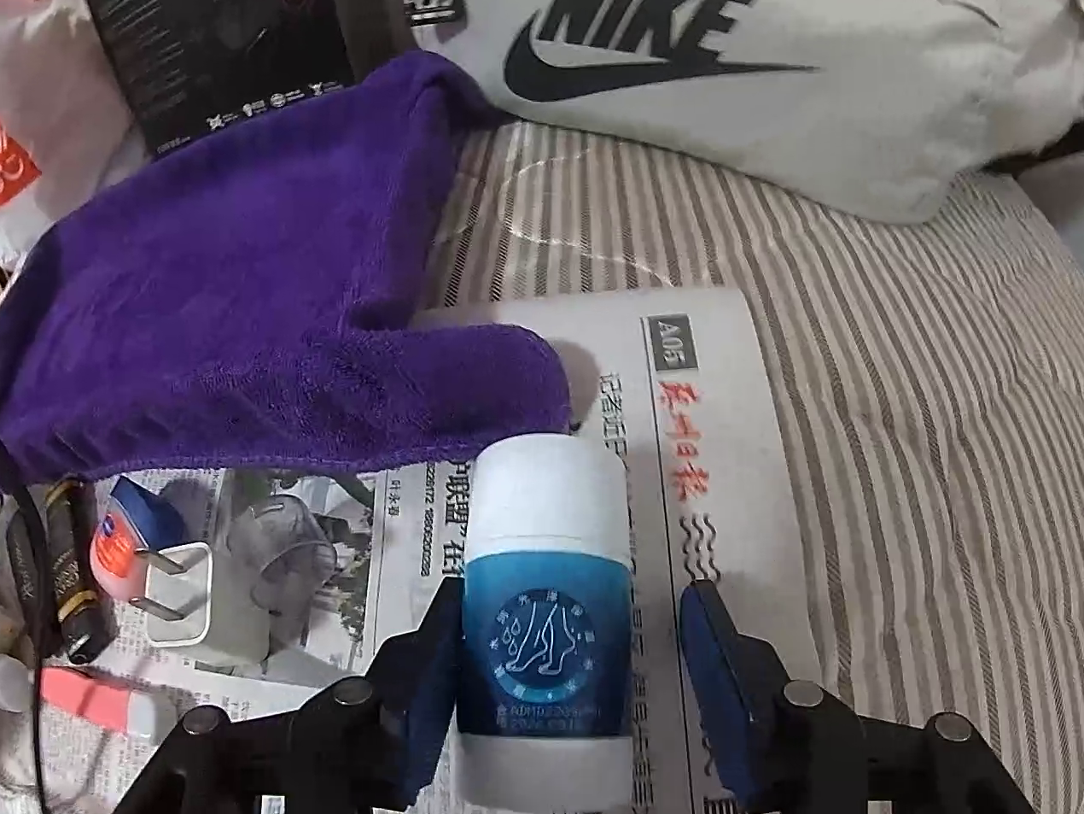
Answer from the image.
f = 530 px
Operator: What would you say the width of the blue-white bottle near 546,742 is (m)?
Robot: 0.033 m
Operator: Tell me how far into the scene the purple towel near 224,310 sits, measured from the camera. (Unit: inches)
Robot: 7.1 in
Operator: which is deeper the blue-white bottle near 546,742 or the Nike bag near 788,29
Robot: the Nike bag
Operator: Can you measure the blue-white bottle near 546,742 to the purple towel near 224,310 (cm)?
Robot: 20.9 cm
